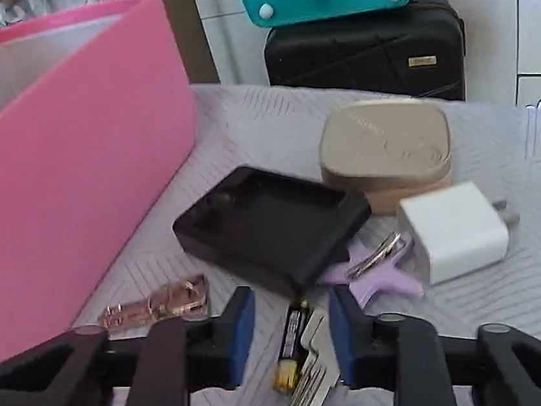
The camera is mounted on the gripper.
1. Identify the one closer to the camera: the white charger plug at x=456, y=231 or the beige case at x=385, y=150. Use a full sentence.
In this photo, of the white charger plug at x=456, y=231 and the beige case at x=385, y=150, the one closer to the camera is the white charger plug.
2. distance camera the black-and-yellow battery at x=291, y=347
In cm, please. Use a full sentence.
The depth of the black-and-yellow battery at x=291, y=347 is 19.2cm.
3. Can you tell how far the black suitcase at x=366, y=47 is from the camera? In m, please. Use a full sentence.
The black suitcase at x=366, y=47 has a depth from the camera of 0.786m.
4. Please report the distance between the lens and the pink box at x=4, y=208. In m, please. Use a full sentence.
The pink box at x=4, y=208 sits 0.188m from the camera.
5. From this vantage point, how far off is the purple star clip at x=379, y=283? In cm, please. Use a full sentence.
The purple star clip at x=379, y=283 sits 20.4cm from the camera.
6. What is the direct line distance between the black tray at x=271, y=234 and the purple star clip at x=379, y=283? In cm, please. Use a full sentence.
The actual distance between the black tray at x=271, y=234 and the purple star clip at x=379, y=283 is close to 5.8cm.
